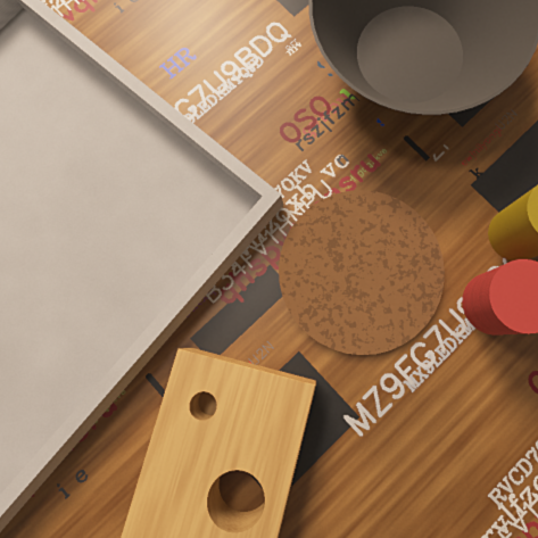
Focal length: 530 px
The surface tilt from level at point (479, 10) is 59 degrees.
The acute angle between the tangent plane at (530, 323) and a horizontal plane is 0 degrees.
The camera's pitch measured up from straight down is 9 degrees.
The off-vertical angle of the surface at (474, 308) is 0 degrees.
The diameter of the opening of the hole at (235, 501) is 2.8 cm.
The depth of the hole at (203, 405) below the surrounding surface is 2.0 cm.
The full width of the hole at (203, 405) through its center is 1.4 cm.
